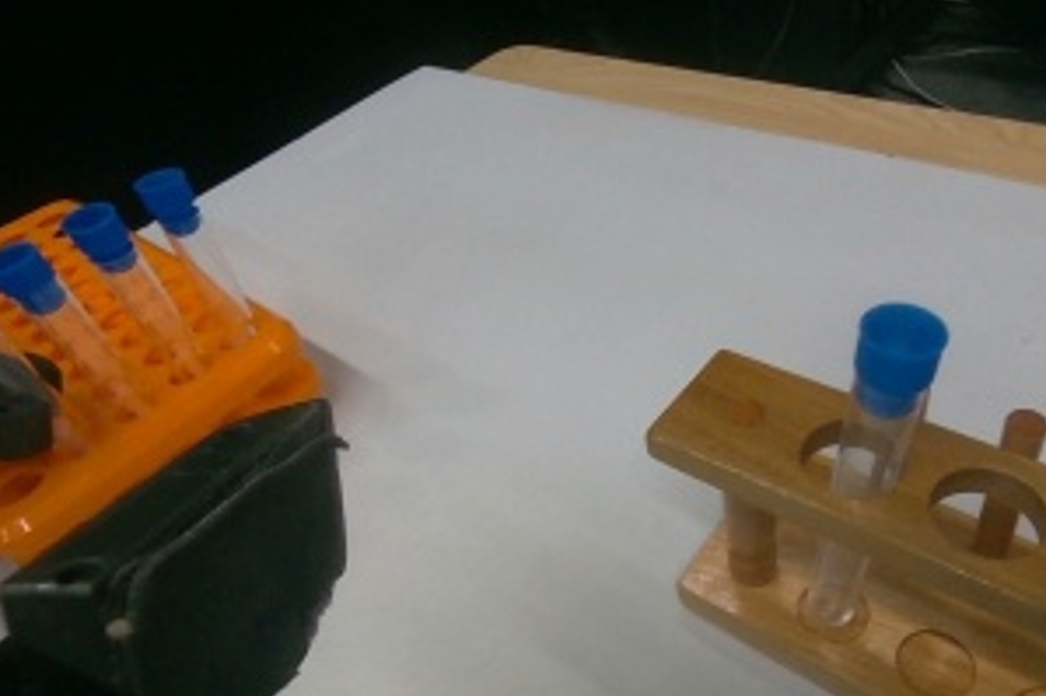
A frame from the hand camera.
If this photo were cut into a left photo and a right photo, which one, right or left, would the blue-capped tube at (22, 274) mostly fit into? Format: JSON
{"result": "left"}
If the blue-capped tube were pushed sideways until it fit snugly against the blue cap at (904, 334), which way would it travel in the photo, right or left? Format: JSON
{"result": "right"}
Is `depth(the blue-capped tube) - depth(the blue cap at (904, 334))` positive or negative? Format: JSON
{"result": "positive"}
